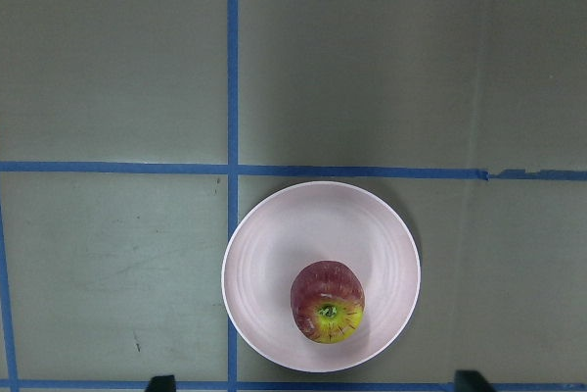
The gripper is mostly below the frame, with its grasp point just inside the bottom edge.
- axial distance tip to the apple near x=329, y=302: 0.248 m.
- depth reading for the plate near x=274, y=269: 0.475 m.
